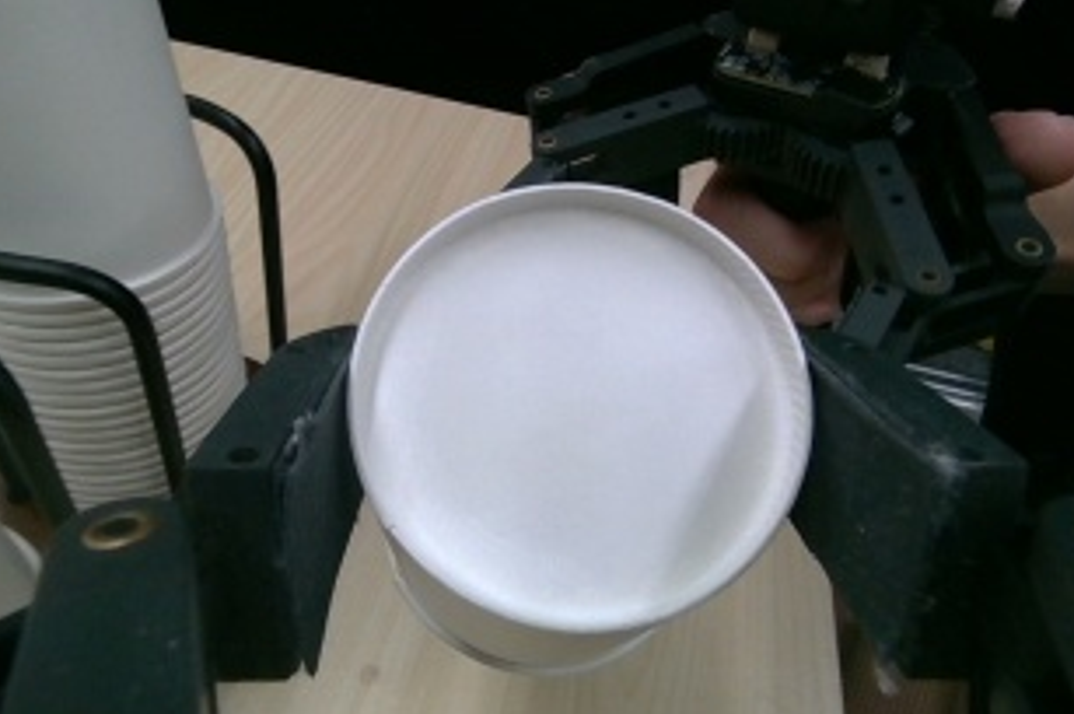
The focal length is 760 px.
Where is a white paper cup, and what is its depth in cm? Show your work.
Position in the image: (582, 393)
Edges: (455, 219), (687, 606)
Span in pixels = √((687 - 455)² + (606 - 219)²) = 451 px
Physical span ≈ 5.0 cm
Depth = focal length · physical span / span in pixels = 760 · 5.0 / 451 = 8.4 cm
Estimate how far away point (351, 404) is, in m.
0.08
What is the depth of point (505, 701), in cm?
23.5
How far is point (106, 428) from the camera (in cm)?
21.6
